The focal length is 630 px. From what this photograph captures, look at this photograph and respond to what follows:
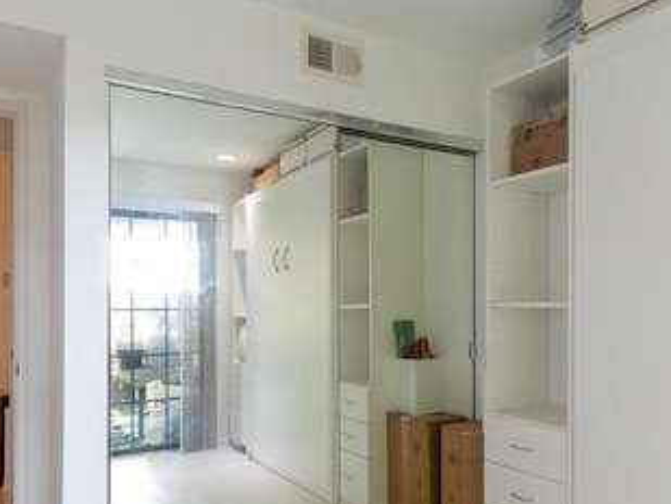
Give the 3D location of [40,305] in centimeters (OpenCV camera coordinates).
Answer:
(-132, 26, 305)

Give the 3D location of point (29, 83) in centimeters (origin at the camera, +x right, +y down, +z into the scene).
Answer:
(-128, -70, 296)

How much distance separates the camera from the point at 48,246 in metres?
3.04

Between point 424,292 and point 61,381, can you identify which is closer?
point 61,381

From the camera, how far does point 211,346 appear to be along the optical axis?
2.76m

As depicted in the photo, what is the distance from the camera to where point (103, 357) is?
2365 mm

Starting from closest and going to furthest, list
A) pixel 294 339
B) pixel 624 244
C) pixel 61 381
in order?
pixel 624 244 → pixel 61 381 → pixel 294 339

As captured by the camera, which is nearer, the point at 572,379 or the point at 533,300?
the point at 572,379

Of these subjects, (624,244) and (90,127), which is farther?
(90,127)

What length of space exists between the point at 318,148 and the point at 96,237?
40.1 inches

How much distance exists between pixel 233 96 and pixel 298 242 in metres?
0.67

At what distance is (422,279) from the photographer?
314 cm

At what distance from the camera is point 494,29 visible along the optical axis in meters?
2.88

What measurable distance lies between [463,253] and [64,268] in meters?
1.88

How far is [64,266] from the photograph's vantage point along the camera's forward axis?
2345mm

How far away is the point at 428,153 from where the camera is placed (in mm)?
3206

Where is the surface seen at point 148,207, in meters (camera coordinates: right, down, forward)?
(-0.72, -0.16, 2.63)

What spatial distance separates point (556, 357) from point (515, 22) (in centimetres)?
151

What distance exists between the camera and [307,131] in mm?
2880

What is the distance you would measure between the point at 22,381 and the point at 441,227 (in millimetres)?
2100

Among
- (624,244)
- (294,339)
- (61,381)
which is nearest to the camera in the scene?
(624,244)

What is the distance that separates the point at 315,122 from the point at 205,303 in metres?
0.92

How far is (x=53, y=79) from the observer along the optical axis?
2.82m
